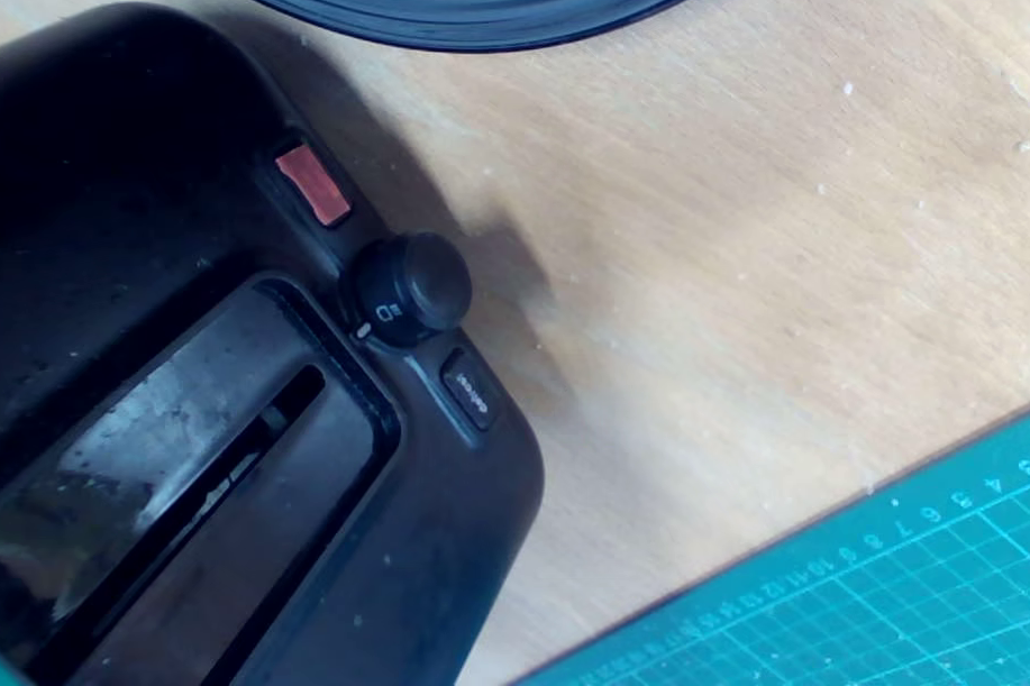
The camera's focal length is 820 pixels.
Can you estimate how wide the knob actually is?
3.7 cm
